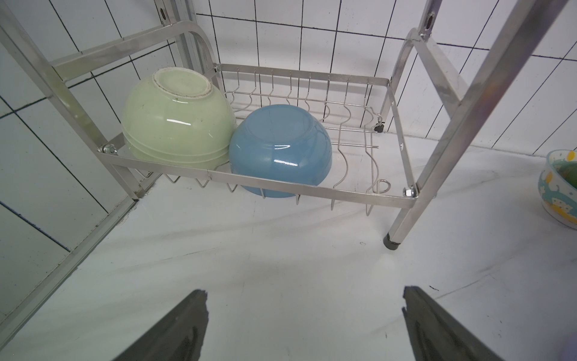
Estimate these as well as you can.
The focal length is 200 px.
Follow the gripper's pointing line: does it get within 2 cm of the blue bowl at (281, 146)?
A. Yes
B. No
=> B
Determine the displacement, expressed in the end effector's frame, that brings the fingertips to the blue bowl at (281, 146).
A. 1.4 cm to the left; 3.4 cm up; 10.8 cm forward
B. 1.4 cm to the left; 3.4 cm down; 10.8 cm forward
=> A
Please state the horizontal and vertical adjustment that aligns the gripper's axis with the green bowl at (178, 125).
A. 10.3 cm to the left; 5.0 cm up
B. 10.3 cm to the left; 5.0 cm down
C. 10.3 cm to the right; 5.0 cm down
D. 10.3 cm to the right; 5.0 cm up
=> A
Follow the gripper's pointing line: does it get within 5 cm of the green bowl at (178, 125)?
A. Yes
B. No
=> B
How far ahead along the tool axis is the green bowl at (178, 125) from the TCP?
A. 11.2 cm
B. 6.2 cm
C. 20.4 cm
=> A
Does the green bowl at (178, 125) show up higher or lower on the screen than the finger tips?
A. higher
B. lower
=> A
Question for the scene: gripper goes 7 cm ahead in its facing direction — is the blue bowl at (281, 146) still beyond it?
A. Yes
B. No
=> A
